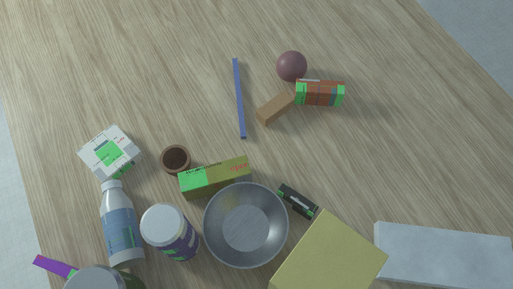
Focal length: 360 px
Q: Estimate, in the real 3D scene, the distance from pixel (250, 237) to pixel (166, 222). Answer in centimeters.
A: 15.8 cm
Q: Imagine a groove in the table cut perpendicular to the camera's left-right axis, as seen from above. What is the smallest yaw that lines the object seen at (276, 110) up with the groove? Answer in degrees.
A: 52°
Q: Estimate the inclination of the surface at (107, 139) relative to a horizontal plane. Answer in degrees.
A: 0°
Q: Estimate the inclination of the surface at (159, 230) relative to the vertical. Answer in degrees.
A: 90°
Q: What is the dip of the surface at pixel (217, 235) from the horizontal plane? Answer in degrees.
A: 44°
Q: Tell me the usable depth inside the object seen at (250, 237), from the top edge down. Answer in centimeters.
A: 2.9 cm
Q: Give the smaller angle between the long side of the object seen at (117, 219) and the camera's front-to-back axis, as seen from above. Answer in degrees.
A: 19°
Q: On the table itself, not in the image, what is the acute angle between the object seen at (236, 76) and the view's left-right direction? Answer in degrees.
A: 83°
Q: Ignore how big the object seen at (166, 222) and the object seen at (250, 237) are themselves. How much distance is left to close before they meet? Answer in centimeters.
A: 0.9 cm
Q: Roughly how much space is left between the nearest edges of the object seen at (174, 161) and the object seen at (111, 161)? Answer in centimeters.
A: 4.0 cm
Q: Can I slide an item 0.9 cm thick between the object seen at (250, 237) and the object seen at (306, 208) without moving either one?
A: nope
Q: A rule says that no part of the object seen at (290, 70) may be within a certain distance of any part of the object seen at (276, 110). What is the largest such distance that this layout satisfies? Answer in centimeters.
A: 2.2 cm
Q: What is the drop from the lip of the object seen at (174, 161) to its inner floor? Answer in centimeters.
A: 3.5 cm
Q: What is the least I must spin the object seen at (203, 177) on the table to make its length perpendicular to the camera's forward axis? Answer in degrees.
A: 16°
